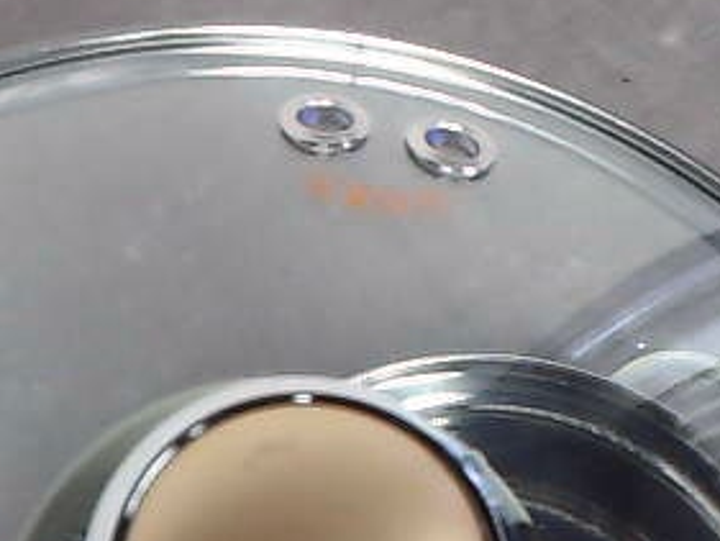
Tell me which of the spot at pixel (x=106, y=532) and the spot at pixel (x=308, y=80) is more distant from the lens.
Answer: the spot at pixel (x=308, y=80)
How far does the spot at pixel (x=80, y=470) lie from the point of view of this shot?
Answer: approx. 13.9 cm
Depth reading at the spot at pixel (x=262, y=370)?
Answer: approx. 20.4 cm
So how far away from us is the spot at pixel (x=352, y=447) in this picture?
Answer: approx. 11.4 cm
